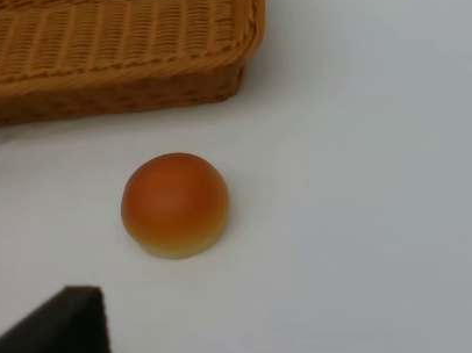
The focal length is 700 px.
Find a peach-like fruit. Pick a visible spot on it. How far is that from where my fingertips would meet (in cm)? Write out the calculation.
Where the fingertips would meet: pixel (353, 317), depth ~ 12.0 cm
Peach-like fruit: pixel (176, 206), depth ~ 42.2 cm
Ahead = object depth - fingertip depth = 42.2 - 12.0 = 30.2 cm
Right of the fingertips ~ -9.5 cm
Down from the fingertips ~ 1.1 cm
Straight-line distance = sqrt(ahead**2 + right**2 + down**2) = sqrt(30.2**2 + (-9.5)**2 + 1.1**2) = 31.7 cm
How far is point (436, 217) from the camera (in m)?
0.452
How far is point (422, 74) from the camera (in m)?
0.544
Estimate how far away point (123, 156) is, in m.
0.512
